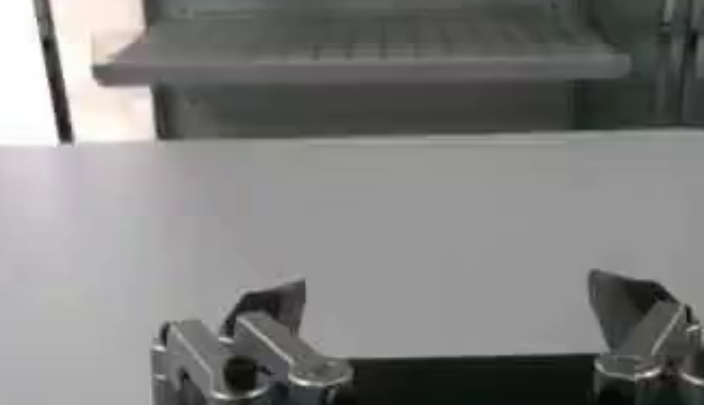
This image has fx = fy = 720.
(1) Estimate the distance from the camera to point (486, 215). Use a full sentence.
Solution: In this image, the depth of point (486, 215) is roughly 52.4 cm.
(2) What's the depth to point (603, 100)? Tell me briefly.
Solution: In camera coordinates, point (603, 100) has a depth of 138.5 cm.
(3) Guess how far point (468, 79) is from the lens. Tell me briefly.
Solution: Point (468, 79) appears at a camera distance of 117.5 cm.
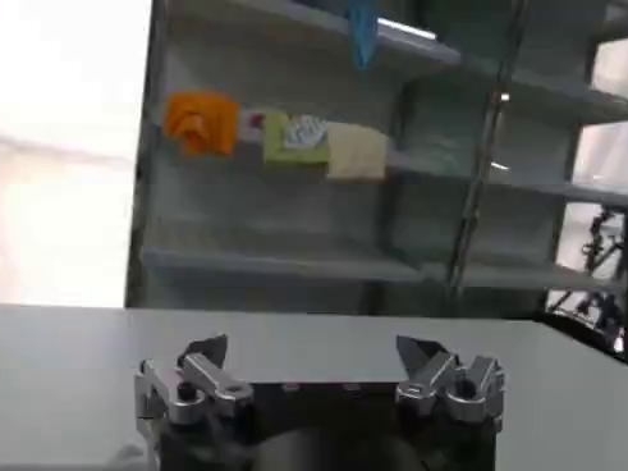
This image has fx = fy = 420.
(4) Estimate the distance from the camera to point (572, 223). Use a full sentence.
Solution: In this image, the depth of point (572, 223) is roughly 217.3 cm.
(5) What's the depth to point (68, 119)? Tell me briefly.
Solution: In camera coordinates, point (68, 119) has a depth of 148.5 cm.
(6) Guess how far point (290, 231) is from the lens. Tell me briefly.
Solution: Point (290, 231) appears at a camera distance of 164.3 cm.
